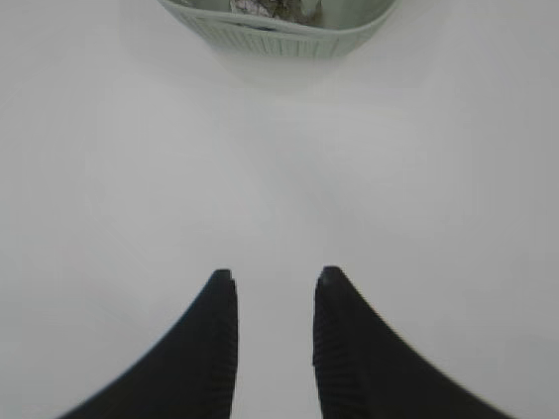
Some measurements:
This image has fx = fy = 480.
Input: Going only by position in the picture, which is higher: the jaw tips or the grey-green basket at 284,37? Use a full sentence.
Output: In the picture, the grey-green basket at 284,37 appears higher than the jaw tips.
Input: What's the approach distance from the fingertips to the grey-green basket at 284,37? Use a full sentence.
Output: Only counting the approach direction, the grey-green basket at 284,37 is forward of the fingertip plane by 178 mm.
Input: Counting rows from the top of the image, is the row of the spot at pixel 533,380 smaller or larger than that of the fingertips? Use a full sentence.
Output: The row number is larger for the spot at pixel 533,380.
